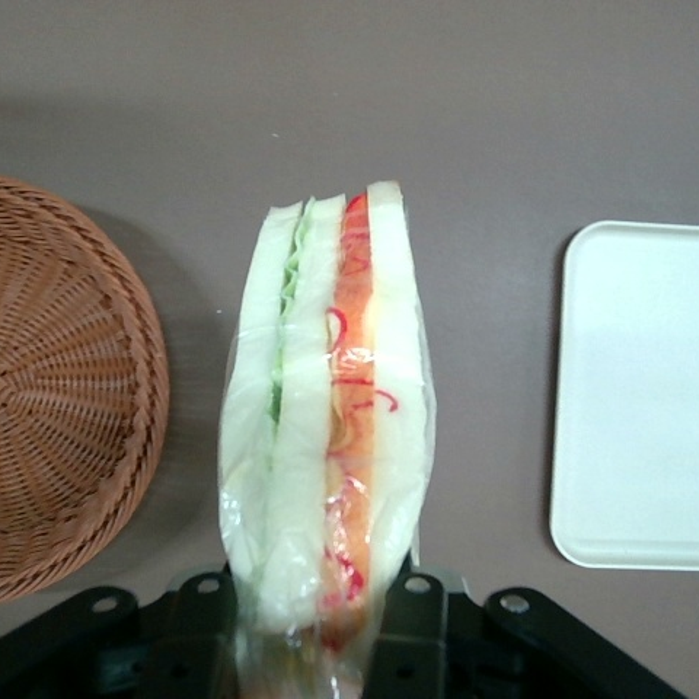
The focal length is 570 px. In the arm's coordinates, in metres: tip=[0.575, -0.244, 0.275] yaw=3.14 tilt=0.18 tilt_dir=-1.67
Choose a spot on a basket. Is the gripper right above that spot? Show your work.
Basket: at (37, 367)
Where the gripper would land: (330, 537)
Error right in the image ≈ -0.227 m
Error up in the image ≈ 0.051 m
Image right, in the arm's axes = (cos(yaw), sin(yaw)) = (cos(3.14), sin(3.14)) = (-1.000, 0.002)
Image up, in the arm's axes = (-sin(yaw), cos(yaw)) = (-0.002, -1.000)
Move = error right × image right + error up × image up = -0.227 × (-1.000, 0.002) + 0.051 × (-0.002, -1.000) = (0.227, -0.051) m
Goal = tip + move = (0.575, -0.244) + (0.227, -0.051) = (0.802, -0.295) m
Distance to move = √(0.227² + (-0.051)²) = 0.233 m
Lined up (within 0.02 m)? 0.233 ≥ 0.02, so no
